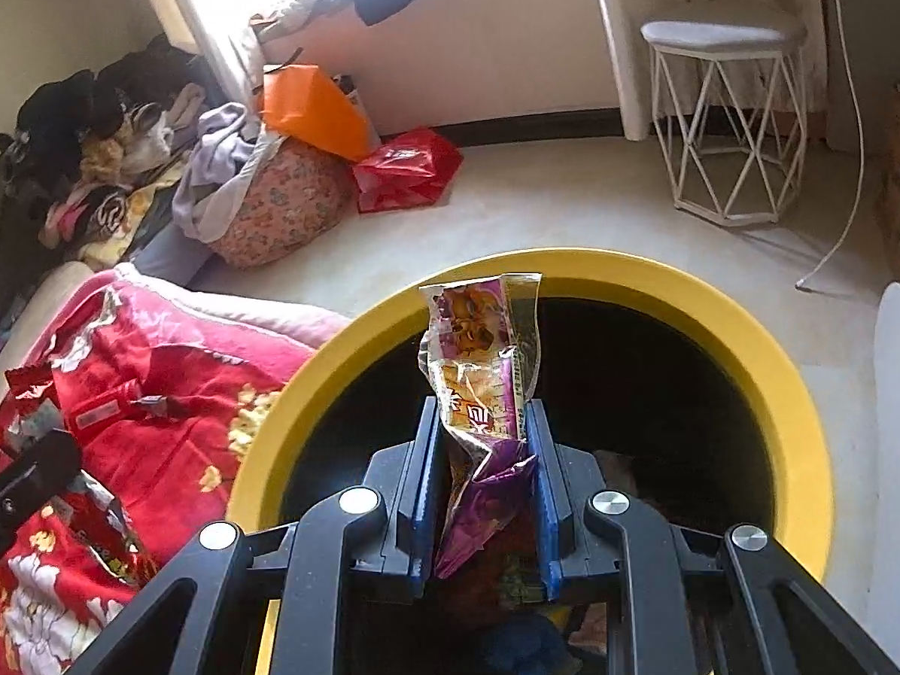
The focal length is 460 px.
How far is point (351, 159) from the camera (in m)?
1.51
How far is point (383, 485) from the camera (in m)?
0.09
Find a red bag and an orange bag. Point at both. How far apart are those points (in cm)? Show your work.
Red bag: pixel (409, 173), depth ≈ 141.5 cm
Orange bag: pixel (308, 108), depth ≈ 133.8 cm
Offset in the image plane ≈ 40.2 cm
Depth offset = 141.5 − 133.8 = 7.7 cm
Distance = √(offset in the image plane² + depth offset²) = √(40.2² + 7.7²) = 40.9 cm
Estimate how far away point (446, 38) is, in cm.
128.9
